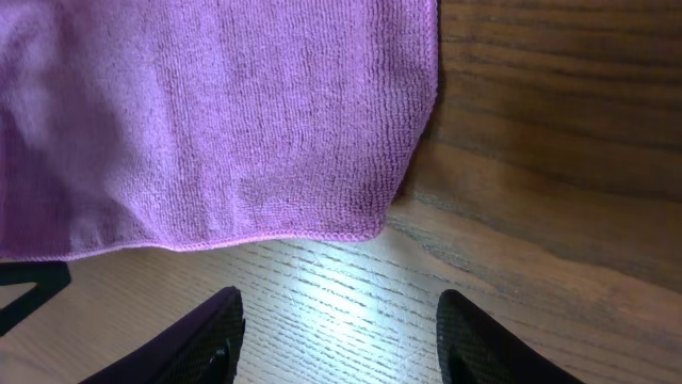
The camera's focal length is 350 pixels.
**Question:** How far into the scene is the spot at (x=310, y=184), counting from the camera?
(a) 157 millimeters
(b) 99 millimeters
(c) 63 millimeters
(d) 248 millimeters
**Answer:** (a)

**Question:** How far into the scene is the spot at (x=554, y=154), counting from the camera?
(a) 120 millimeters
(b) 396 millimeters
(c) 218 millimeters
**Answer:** (a)

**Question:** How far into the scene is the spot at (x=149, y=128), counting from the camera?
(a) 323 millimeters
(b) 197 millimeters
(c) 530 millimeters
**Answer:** (b)

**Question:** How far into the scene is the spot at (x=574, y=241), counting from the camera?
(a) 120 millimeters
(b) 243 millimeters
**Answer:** (a)

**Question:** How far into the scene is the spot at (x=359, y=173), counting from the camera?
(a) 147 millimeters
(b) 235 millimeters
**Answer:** (a)

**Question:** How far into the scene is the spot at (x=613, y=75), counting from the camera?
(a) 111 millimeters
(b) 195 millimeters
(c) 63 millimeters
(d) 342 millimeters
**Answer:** (a)

